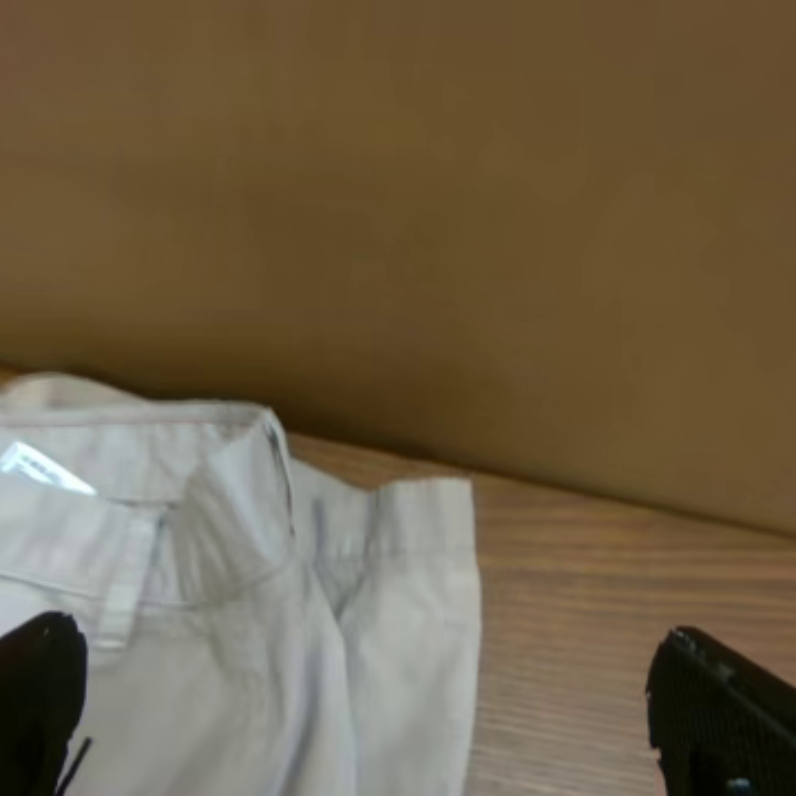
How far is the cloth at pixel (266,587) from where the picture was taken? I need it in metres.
0.250 m

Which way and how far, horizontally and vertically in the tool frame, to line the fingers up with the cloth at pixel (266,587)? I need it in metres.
Left 0.038 m, then down 0.096 m

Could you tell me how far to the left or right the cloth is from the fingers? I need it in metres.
Left 0.038 m

